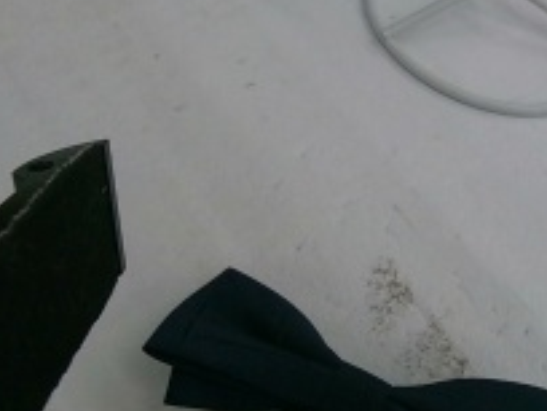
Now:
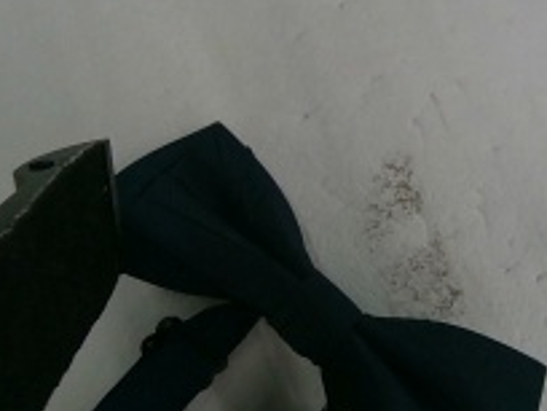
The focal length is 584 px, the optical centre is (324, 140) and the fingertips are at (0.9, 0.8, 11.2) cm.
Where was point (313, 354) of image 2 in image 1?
out of view
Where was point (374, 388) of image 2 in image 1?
out of view
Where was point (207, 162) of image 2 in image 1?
[231, 299]
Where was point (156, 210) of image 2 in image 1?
[201, 343]
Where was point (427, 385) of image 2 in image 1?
out of view
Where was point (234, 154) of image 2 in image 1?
[250, 288]
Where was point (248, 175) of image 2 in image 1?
[267, 302]
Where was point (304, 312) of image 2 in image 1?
[344, 398]
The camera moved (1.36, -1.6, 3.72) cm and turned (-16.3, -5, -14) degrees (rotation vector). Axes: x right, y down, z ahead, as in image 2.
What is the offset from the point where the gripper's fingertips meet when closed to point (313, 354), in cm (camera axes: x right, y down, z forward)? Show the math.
Match in image 1: out of view, so can't triangulate
Depth ~ 14.3 cm
Right of the camera = (x - centre x) * depth / focal length = (313 - 324) * 14.3 / 584 = -0.3 cm
Down from the camera = (y - centre y) * depth / focal length = (354 - 140) * 14.3 / 584 = 5.2 cm
From the fingertips = (right, down, depth) - fingertips = (-0.3, 5.2, 14.3) - (0.9, 0.8, 11.2) = (-1.2, 4.4, 3.1) cm
Would the fingertips close on that exact spot? no
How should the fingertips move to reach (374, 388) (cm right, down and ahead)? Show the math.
Match in image 1: out of view, so can't triangulate
Depth ~ 13.8 cm
Right of the camera = (x - centre x) * depth / focal length = (374 - 324) * 13.8 / 584 = 1.2 cm
Down from the camera = (y - centre y) * depth / focal length = (388 - 140) * 13.8 / 584 = 5.9 cm
From the fingertips = (right, down, depth) - fingertips = (1.2, 5.9, 13.8) - (0.9, 0.8, 11.2) = (0.3, 5.1, 2.6) cm
Would the fingertips close on that exact spot? no
